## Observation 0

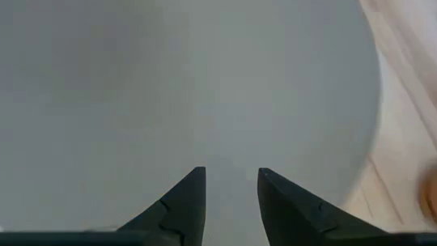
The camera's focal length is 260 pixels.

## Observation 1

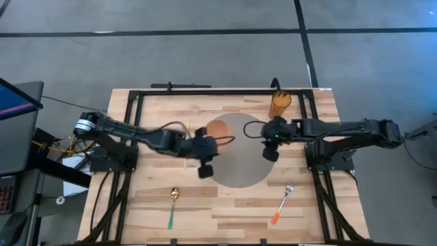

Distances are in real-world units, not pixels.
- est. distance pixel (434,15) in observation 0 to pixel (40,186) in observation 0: 40.1 centimetres
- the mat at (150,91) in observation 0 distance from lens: 24.5 centimetres
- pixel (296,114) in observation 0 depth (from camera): 23.7 centimetres
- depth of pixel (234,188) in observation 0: 21.7 centimetres
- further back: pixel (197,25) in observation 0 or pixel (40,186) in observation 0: pixel (197,25) in observation 0
